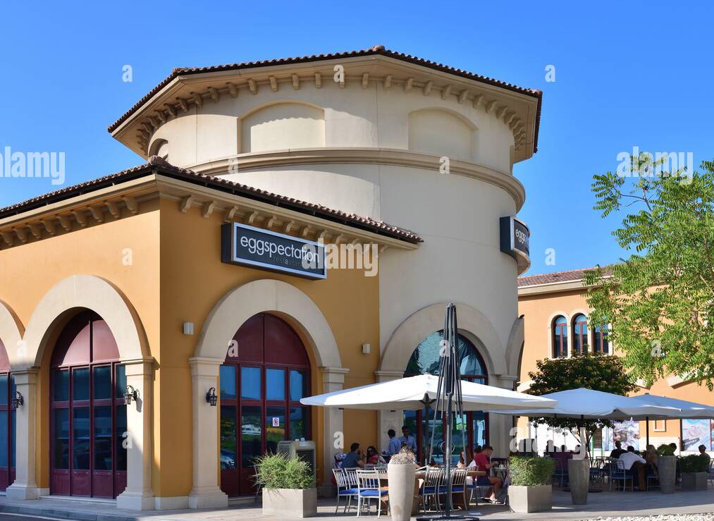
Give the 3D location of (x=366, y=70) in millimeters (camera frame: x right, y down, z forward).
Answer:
(233, -4915, 24038)

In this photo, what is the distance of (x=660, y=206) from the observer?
49.7 ft

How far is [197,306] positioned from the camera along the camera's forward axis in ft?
59.7

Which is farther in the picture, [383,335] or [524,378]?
[524,378]

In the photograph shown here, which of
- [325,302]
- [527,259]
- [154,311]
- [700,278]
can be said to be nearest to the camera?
[700,278]

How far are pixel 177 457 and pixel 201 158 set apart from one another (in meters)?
10.1

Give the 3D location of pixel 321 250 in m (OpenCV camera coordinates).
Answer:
(-0.81, -0.23, 21.16)

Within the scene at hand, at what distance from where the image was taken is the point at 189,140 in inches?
1009

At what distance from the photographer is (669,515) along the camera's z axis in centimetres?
1597

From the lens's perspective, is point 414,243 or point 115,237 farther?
point 414,243

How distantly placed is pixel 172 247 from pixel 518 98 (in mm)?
13127

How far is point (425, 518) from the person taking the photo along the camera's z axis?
1535cm

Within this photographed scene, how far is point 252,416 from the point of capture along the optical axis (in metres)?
19.6

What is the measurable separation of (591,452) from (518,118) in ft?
40.9

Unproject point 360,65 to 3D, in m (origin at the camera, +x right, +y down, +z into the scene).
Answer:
(0.09, -5.01, 23.88)

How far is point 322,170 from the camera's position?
24.2 meters

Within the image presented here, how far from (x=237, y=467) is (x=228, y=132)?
382 inches

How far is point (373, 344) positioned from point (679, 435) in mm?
24724

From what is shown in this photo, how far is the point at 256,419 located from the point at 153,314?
11.9 feet

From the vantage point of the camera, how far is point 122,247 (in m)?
18.5

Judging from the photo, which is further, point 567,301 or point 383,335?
point 567,301

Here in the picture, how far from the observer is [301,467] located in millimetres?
16157

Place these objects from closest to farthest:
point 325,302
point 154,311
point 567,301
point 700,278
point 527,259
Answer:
point 700,278, point 154,311, point 325,302, point 527,259, point 567,301
